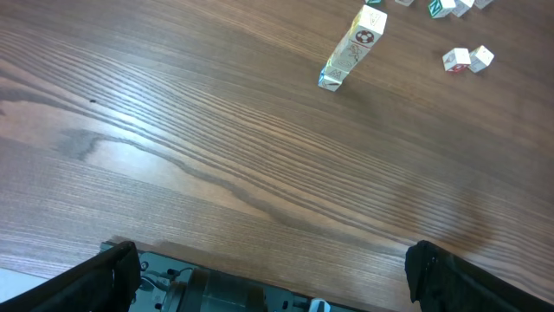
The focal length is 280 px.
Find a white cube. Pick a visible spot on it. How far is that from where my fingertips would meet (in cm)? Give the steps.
Where the fingertips would meet: at (274, 256), depth ≈ 9.5 cm
White cube: at (481, 56), depth ≈ 50.2 cm
Ahead = object depth - fingertip depth = 50.2 - 9.5 = 40.7 cm
Right of the fingertips ≈ 37.0 cm
Down from the fingertips ≈ -21.4 cm
Distance = √(ahead² + right² + down²) = √(40.7² + 37.0² + (-21.4)²) = 59.0 cm
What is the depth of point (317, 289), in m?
0.396
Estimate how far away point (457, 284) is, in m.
0.073
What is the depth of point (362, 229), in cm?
42.5
